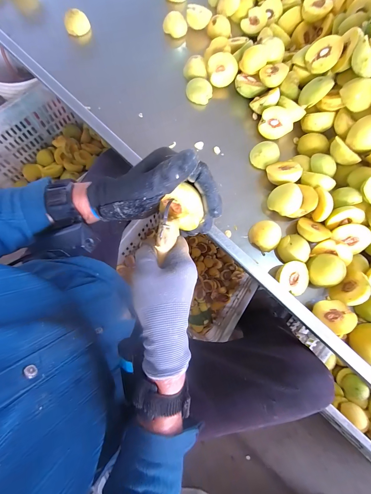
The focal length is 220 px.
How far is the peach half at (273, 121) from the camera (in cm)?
50.2
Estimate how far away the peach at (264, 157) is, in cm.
48.5
